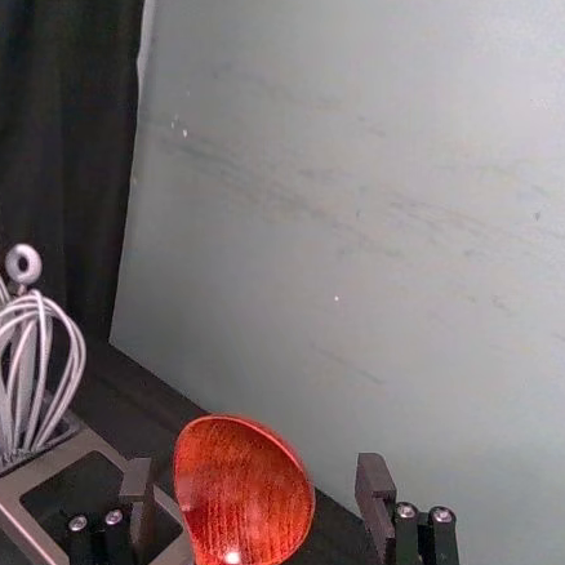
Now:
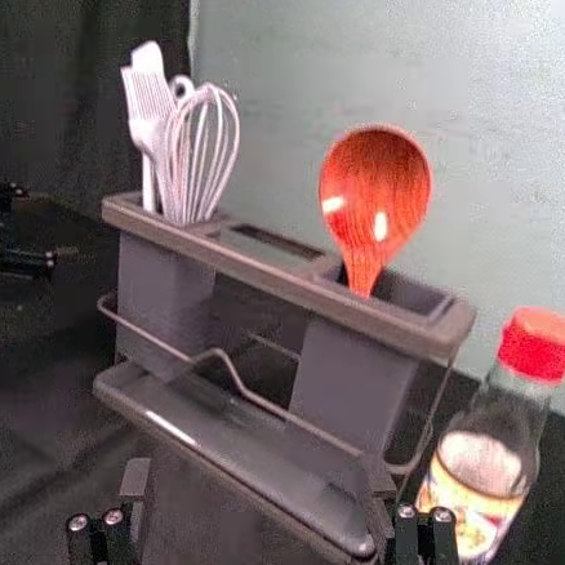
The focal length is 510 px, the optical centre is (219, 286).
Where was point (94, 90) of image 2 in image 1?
[23, 109]
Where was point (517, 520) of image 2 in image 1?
out of view
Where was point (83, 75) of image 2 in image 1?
[10, 92]
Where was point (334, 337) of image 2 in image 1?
out of view
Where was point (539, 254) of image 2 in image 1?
[490, 362]
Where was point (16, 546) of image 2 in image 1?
out of view
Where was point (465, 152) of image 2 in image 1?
[424, 241]
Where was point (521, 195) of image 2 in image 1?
[479, 298]
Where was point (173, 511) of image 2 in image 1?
out of view
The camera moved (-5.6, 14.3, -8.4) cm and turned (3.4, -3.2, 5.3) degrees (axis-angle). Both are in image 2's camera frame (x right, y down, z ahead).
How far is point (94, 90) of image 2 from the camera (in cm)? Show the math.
In image 1: (23, 109)
Lens distortion: small
Corrected for the turn = (23, 109) rotated by (-3.4, 3.2, -5.3) degrees = (45, 162)
Parallax in y = 162 - 90 = 72 px
Pixels from centre = 162 - 286 = -124 px
Depth = (focal length * move down - pixels from centre * move ahead) / parallax = (510 * 14.3 - (-124) * (-8.4)) / 72 = (7293 - 1041.6) / 72 = 6251.4 / 72 = 86.8 cm
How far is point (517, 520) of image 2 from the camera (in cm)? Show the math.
In image 1: out of view, so can't triangulate
Estimated depth ~ 35.2 cm
